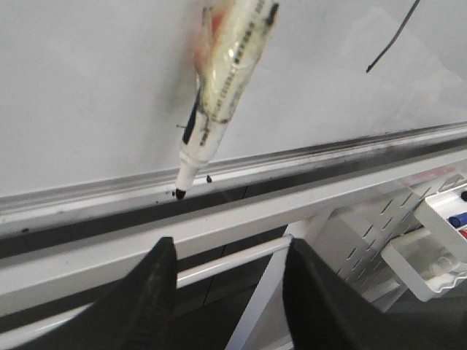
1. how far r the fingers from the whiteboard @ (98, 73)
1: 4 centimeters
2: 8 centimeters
2
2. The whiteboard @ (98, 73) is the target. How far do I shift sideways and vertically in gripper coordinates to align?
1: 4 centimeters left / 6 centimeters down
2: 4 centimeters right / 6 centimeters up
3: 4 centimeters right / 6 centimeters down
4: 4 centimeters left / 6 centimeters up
4
